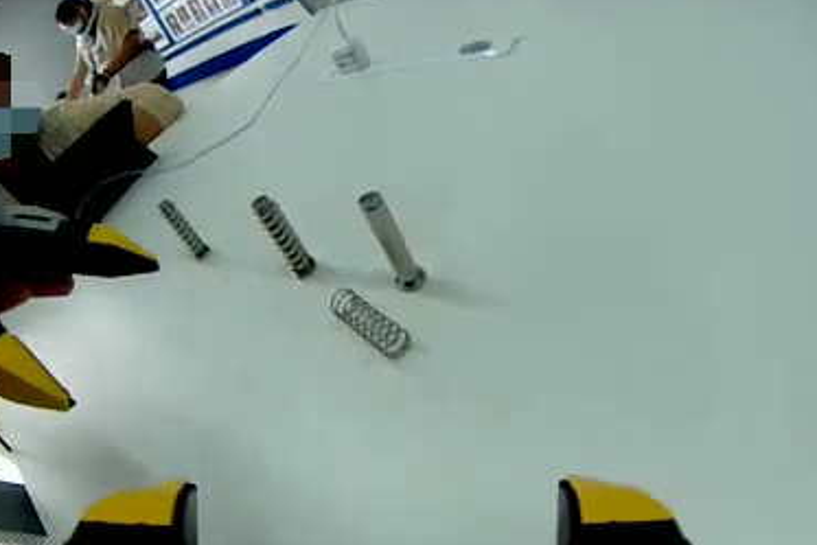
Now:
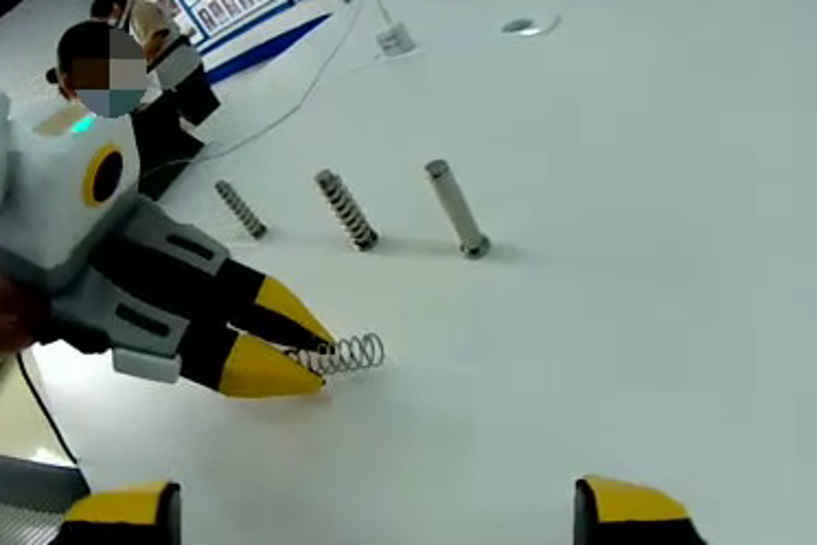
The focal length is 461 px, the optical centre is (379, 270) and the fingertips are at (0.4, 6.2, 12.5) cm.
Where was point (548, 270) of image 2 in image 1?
[486, 306]
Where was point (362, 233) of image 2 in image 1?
[299, 260]
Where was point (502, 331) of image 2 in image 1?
[436, 368]
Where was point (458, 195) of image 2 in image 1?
[393, 228]
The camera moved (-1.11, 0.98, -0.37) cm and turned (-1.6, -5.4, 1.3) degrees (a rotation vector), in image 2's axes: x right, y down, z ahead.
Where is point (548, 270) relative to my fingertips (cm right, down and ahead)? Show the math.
Same point in image 1: (486, 306)
Lens distortion: small
Without the rotation = (486, 306) rotated by (1.6, 5.4, -1.3) degrees = (533, 291)
Disparity in y = 291 - 270 = 21 px
Pixels from centre = 291 - 270 = 21 px
Depth = (focal length · move down - pixels from centre · move ahead) / disparity = (461 · 0.98 - 21 · (-0.37)) / 21 = (451.78 - (-7.77)) / 21 = 459.55 / 21 = 21.9 cm
Right of the camera ≈ 8.4 cm
Down from the camera ≈ 0.0 cm
From the fingertips = (right, down, depth) - fingertips = (8.4, 0.0, 21.9) - (0.4, 6.2, 12.5) = (8.0, -6.2, 9.4) cm
Between the fingers? no
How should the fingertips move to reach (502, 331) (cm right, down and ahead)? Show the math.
Same point in image 1: (436, 368)
Lens distortion: small
Without the rotation = (436, 368) rotated by (1.6, 5.4, -1.3) degrees = (482, 354)
Disparity in y = 354 - 331 = 23 px
Pixels from centre = 354 - 270 = 84 px
Depth = (focal length · move down - pixels from centre · move ahead) / disparity = (461 · 0.98 - 84 · (-0.37)) / 23 = (451.78 - (-31.08)) / 23 = 482.86 / 23 = 21.0 cm
Right of the camera ≈ 5.8 cm
Down from the camera ≈ 2.9 cm
From the fingertips = (right, down, depth) - fingertips = (5.8, 2.9, 21.0) - (0.4, 6.2, 12.5) = (5.4, -3.3, 8.5) cm
Between the fingers? no
